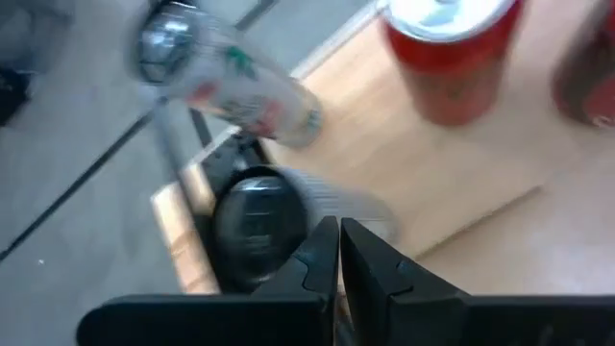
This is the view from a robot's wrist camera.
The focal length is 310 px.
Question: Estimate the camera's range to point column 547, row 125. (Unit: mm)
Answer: 215 millimetres

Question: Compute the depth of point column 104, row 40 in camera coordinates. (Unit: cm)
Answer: 211.9 centimetres

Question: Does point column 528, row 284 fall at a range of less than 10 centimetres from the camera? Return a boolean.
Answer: False

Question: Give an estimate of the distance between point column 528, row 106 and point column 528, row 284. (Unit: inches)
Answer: 5.5 inches

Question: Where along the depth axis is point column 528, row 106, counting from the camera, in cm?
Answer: 22.2 centimetres

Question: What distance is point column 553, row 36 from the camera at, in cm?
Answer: 22.1 centimetres

